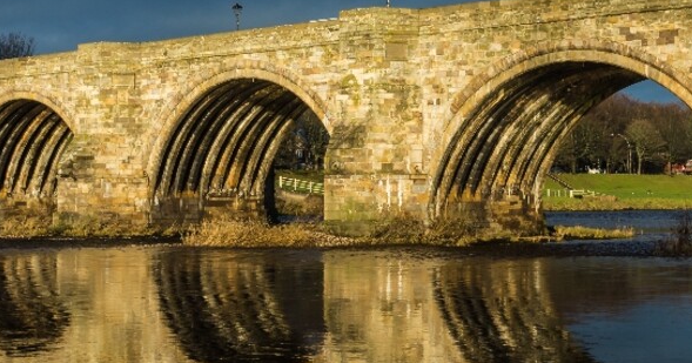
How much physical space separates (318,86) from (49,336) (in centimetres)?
2056

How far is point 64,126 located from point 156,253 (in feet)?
66.1

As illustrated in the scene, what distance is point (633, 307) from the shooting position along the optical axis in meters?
16.8

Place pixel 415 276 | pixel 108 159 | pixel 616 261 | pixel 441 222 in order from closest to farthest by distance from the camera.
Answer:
pixel 415 276 < pixel 616 261 < pixel 441 222 < pixel 108 159

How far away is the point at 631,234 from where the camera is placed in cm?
3941

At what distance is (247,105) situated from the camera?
130 feet

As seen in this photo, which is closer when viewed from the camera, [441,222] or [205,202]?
[441,222]

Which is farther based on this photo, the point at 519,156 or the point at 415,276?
the point at 519,156

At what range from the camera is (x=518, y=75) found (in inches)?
1194

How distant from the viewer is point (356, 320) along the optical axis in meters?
15.7

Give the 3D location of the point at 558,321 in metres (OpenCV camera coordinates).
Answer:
(2.61, 1.71, 15.32)

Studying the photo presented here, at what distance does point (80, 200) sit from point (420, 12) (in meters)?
13.7

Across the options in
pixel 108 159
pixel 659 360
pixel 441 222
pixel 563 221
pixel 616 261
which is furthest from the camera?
pixel 563 221

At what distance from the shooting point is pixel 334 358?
12470 millimetres

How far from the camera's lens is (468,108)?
102 feet

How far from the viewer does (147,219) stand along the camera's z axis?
129ft

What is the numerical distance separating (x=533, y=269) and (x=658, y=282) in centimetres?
328

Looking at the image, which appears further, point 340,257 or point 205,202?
point 205,202

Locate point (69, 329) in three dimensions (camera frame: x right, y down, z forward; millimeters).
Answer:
(-3250, 1745, 14912)

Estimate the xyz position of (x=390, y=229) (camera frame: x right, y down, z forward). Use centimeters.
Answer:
(115, 123, 3208)

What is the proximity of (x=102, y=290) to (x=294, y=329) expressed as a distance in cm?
612

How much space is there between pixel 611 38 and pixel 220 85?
13.3m

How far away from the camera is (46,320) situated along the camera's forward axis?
1595 cm
